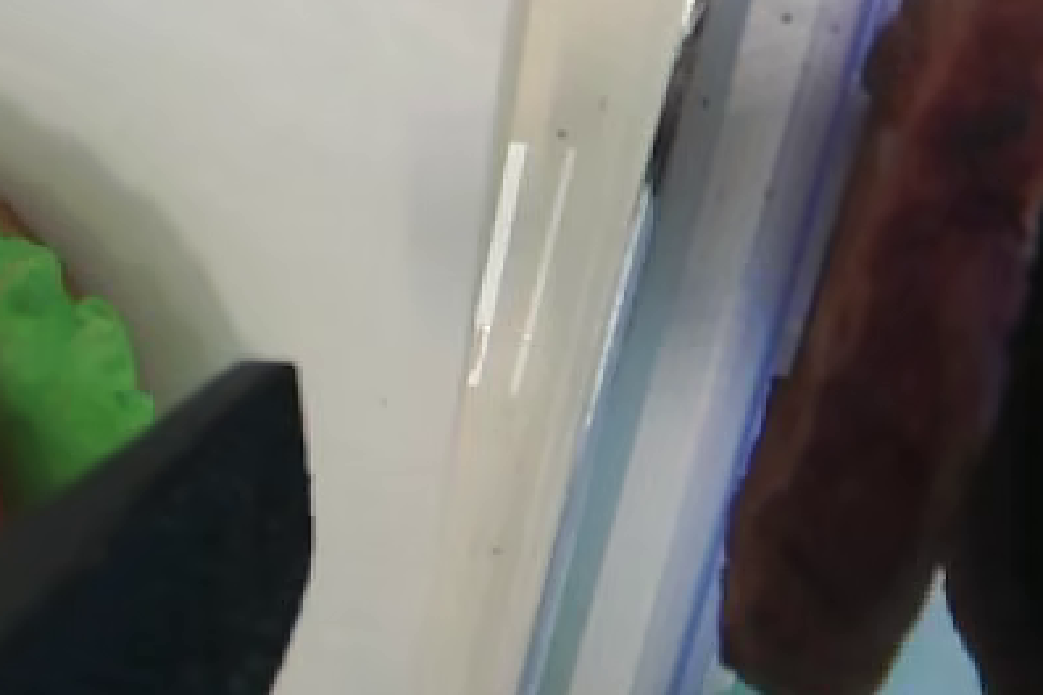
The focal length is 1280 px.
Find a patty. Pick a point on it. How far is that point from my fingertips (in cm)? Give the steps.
Where the fingertips would meet: at (663, 442), depth ≈ 12.2 cm
Patty: at (881, 419), depth ≈ 10.3 cm
Forward = object depth − fingertip depth = 10.3 − 12.2 = -1.9 cm
Right of the fingertips ≈ 1.7 cm
Down from the fingertips ≈ -0.6 cm
Straight-line distance = √(forward² + right² + down²) = √((-1.9)² + 1.7² + (-0.6)²) = 2.6 cm
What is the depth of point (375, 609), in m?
0.216
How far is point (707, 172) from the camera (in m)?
0.195
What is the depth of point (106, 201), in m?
0.197
